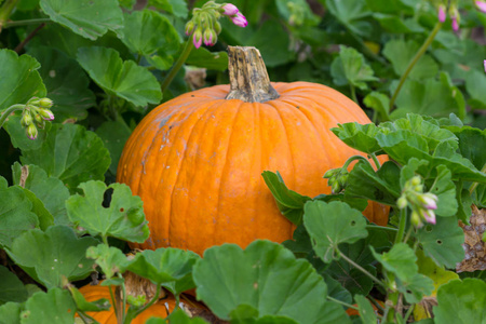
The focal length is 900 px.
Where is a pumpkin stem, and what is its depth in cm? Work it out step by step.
Pixel: (248, 76)
Endpoints: (234, 46), (260, 102)
Size in the image = √((260 - 234)² + (102 - 46)²) = 62 px
Physical size ≈ 6.6 cm
Distance from the camera = focal length × physical size / size in the image = 900 × 6.6 / 62 = 95.8 cm
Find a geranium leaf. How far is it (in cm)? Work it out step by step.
Pixel: (70, 154)
Endpoints: (23, 151), (109, 159)
Size in the image = √((109 - 23)² + (159 - 151)²) = 86 px
Physical size ≈ 9.4 cm
Distance from the camera = focal length × physical size / size in the image = 900 × 9.4 / 86 = 98.4 cm
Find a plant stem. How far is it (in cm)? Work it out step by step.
Pixel: (415, 62)
Endpoints: (390, 110), (440, 22)
Size in the image = √((440 - 390)² + (110 - 22)²) = 101 px
Physical size ≈ 12.8 cm
Distance from the camera = focal length × physical size / size in the image = 900 × 12.8 / 101 = 114.1 cm
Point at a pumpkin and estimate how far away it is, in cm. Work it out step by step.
Pixel: (233, 157)
Endpoints: (134, 193), (356, 105)
Size in the image = √((356 - 134)² + (193 - 105)²) = 239 px
Physical size ≈ 24.4 cm
Distance from the camera = focal length × physical size / size in the image = 900 × 24.4 / 239 = 91.9 cm
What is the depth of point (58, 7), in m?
0.98
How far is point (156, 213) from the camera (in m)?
0.92
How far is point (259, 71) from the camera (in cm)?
97.7
